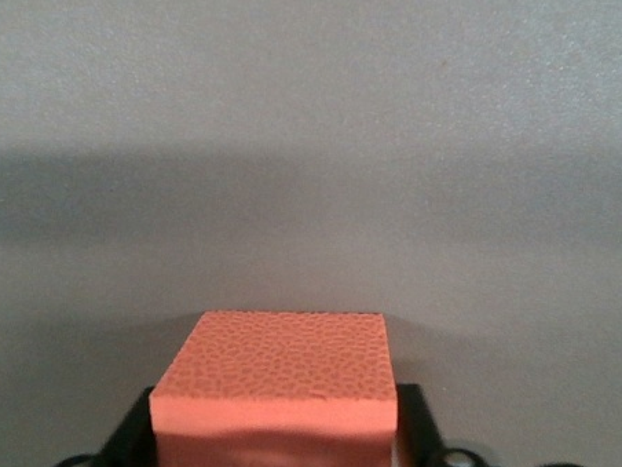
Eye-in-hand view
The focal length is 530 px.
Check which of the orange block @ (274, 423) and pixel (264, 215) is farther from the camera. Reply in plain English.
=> Out of the orange block @ (274, 423) and pixel (264, 215), the one further from the camera is pixel (264, 215).
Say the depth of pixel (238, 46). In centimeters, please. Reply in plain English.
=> Measured from the camera, pixel (238, 46) is 15.5 cm away.
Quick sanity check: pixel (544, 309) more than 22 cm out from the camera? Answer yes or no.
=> No.
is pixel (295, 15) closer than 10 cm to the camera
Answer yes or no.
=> No.
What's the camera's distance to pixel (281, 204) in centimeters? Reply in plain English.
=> Looking through the camera, pixel (281, 204) is about 16.4 cm away.
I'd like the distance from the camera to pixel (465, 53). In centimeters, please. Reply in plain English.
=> The range from the camera to pixel (465, 53) is 15.2 cm.
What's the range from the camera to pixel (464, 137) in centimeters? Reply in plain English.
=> The camera depth at pixel (464, 137) is 15.7 cm.
